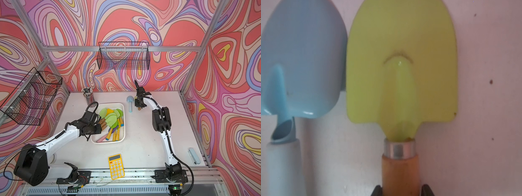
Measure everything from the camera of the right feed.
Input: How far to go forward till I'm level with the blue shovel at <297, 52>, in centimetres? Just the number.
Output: 3.0
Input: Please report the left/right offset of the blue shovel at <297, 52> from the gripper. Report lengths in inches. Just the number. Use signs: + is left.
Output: 2.6
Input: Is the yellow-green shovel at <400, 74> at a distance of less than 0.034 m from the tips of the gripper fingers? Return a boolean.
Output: false
